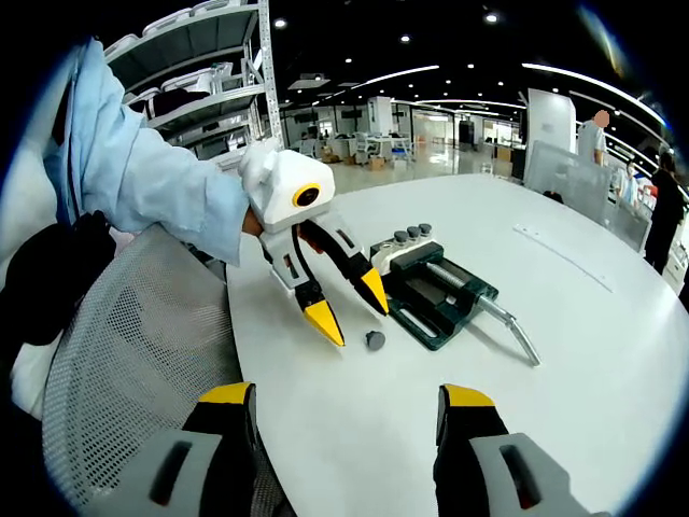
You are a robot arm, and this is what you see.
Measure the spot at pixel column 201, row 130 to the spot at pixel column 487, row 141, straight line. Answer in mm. roughly 6144 mm
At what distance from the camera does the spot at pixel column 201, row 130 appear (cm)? Its depth is about 144.1 cm.
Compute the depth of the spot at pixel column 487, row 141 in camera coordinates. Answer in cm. Roughly 435.3 cm.
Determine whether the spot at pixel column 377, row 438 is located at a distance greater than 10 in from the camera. no
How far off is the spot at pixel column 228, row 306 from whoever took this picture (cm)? The depth is 30.7 cm.
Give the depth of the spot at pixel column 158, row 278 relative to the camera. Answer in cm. Maybe 21.3 cm.
